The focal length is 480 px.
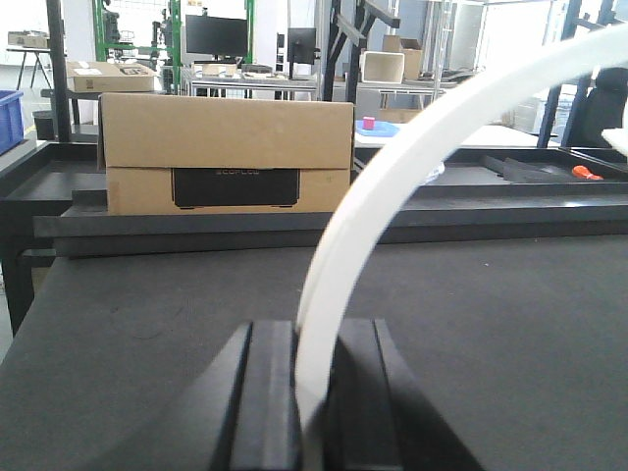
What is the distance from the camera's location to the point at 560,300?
2.757ft

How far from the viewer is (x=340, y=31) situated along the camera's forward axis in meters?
1.73

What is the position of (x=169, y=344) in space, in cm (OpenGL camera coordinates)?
(-17.9, -17.5, -65.9)

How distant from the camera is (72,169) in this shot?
148.0cm

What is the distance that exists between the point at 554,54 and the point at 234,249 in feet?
2.88

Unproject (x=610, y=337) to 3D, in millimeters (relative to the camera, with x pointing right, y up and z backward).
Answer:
(472, -186, -746)

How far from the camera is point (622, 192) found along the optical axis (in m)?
1.34

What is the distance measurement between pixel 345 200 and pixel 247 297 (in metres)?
0.71

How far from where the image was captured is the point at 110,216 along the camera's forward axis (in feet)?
2.79

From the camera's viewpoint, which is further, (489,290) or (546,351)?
(489,290)

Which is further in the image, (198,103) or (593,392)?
(198,103)

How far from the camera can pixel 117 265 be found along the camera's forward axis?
85.6 centimetres

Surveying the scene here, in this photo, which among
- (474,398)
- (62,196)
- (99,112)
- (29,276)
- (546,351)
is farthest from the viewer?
(62,196)

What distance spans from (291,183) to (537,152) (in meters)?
1.53

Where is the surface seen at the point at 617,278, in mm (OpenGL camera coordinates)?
(605, -120, -936)

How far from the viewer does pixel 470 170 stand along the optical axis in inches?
74.83

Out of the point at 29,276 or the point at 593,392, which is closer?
the point at 593,392

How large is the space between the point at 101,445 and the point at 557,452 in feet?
1.58

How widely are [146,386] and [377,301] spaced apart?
15.00 inches

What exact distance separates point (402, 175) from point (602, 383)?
27.83 inches

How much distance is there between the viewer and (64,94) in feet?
5.41

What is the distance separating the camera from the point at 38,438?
50.5 cm

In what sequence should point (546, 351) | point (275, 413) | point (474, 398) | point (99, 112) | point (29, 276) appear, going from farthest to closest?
point (29, 276) > point (99, 112) > point (546, 351) > point (474, 398) > point (275, 413)
